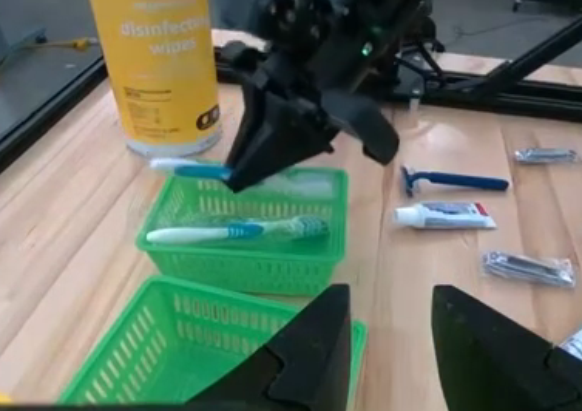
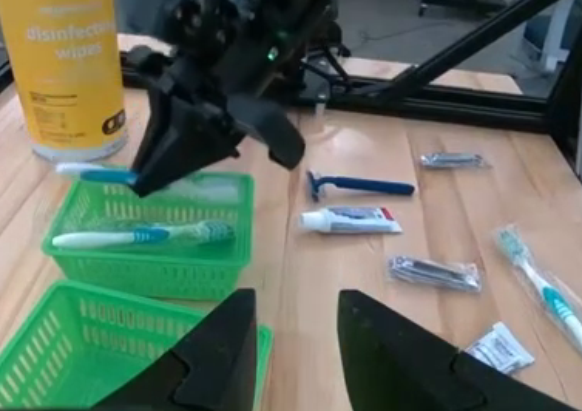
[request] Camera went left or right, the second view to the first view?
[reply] left
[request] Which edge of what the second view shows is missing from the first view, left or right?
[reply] right
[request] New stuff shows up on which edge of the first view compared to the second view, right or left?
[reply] left
